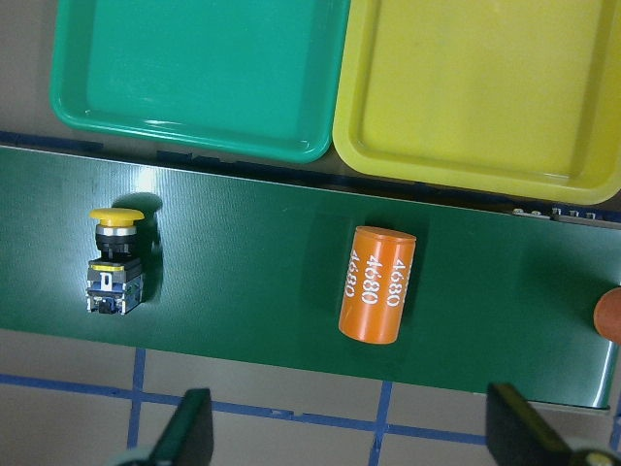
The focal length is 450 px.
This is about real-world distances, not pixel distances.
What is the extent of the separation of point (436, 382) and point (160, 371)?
264mm

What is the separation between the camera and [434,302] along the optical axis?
0.369 meters

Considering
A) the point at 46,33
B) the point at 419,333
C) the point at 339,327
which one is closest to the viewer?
the point at 339,327

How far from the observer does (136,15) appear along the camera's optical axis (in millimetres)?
405

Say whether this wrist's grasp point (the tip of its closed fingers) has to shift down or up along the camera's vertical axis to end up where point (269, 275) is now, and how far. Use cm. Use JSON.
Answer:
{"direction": "up", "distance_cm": 2.3}

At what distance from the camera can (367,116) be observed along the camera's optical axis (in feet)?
1.359

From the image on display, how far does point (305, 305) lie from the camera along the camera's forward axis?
1.218 feet

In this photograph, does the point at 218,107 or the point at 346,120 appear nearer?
the point at 346,120

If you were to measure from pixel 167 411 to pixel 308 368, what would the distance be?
17.3 centimetres

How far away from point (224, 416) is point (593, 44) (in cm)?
49.7

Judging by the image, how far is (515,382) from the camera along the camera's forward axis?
1.232 feet

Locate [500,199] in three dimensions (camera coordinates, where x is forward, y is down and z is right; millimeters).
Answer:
(423, -29, 173)

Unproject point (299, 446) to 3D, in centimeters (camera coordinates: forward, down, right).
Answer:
(45.3, 21.8, -1.7)

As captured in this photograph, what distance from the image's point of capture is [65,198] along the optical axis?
36.0 cm

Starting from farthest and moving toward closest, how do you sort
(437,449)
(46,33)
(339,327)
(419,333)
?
(437,449) → (46,33) → (419,333) → (339,327)

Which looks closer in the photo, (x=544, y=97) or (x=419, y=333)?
(x=419, y=333)

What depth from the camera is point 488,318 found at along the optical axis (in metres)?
0.370

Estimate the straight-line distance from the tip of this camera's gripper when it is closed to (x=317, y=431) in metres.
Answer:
0.324

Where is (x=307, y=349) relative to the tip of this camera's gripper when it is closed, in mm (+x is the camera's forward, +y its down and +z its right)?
(215, 40, -18)

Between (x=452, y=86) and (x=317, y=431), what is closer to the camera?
(x=452, y=86)

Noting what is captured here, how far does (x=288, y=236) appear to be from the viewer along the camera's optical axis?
0.364m

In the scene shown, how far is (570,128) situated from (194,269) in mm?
361

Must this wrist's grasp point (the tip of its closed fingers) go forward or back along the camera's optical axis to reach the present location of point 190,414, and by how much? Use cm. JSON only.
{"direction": "back", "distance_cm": 3.4}

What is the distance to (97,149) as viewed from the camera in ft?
1.383

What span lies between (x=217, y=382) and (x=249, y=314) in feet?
0.384

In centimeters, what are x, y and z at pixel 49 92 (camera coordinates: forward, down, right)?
(39.1, -12.0, -23.3)

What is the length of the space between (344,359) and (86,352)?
261 millimetres
